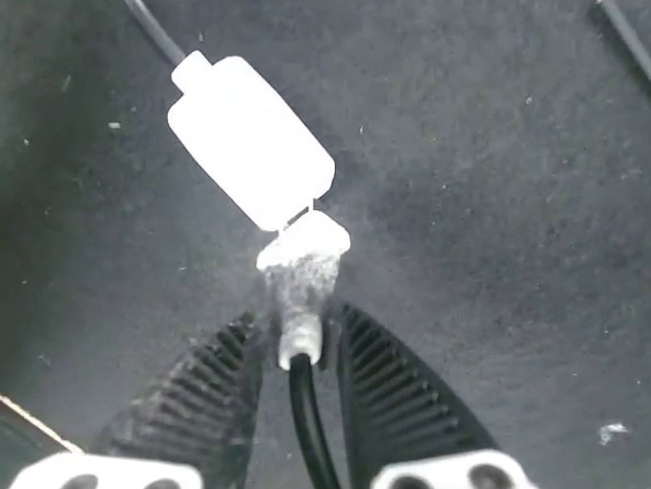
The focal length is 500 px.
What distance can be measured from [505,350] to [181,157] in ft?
0.477

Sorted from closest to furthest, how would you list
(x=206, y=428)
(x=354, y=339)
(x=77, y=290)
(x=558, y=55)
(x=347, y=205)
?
(x=206, y=428) → (x=354, y=339) → (x=558, y=55) → (x=347, y=205) → (x=77, y=290)

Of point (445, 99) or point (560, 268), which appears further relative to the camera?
point (560, 268)

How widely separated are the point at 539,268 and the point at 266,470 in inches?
6.28

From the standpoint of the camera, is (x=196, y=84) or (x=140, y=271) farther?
(x=140, y=271)

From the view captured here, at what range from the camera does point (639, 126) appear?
6.25 inches

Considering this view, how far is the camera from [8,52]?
158mm

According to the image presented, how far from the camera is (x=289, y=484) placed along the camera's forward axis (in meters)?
0.250

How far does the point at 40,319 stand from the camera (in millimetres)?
209

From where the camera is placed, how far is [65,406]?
23.3cm

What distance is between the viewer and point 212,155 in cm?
16.1

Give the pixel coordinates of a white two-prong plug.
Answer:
(302, 262)

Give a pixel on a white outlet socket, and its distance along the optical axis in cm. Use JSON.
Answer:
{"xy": [248, 139], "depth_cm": 15.8}

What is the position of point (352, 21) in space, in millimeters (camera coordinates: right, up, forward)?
(8, 66, 148)

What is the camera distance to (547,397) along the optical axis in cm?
21.4

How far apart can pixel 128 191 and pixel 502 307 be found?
0.477 feet

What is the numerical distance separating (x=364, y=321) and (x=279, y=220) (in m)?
0.060

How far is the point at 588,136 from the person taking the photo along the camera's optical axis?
16.1cm

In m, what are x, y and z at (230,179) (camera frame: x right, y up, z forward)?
(-0.031, 0.021, 0.164)
